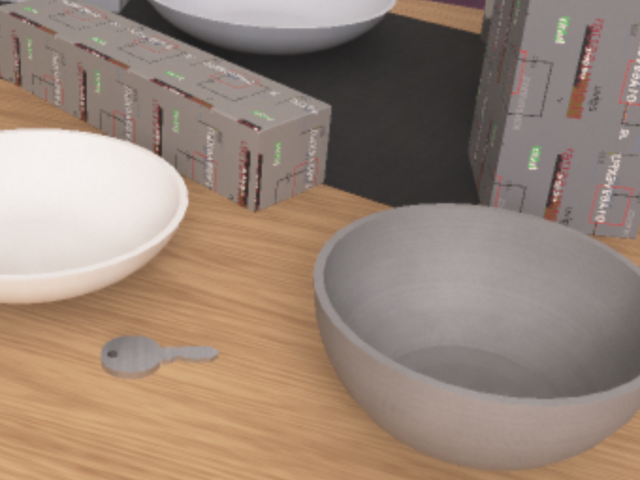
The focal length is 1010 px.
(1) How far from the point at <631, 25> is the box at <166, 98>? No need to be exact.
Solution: 199 millimetres
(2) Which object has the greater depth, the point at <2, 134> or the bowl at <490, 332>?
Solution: the point at <2, 134>
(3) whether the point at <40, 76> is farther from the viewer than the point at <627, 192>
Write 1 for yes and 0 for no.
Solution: 1
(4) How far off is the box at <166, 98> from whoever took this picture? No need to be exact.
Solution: 452 millimetres
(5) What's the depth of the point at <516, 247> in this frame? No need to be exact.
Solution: 359 millimetres
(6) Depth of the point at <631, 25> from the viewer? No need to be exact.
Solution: 400 millimetres
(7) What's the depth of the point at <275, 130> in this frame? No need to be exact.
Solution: 425 millimetres
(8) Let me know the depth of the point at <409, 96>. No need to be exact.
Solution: 570 millimetres
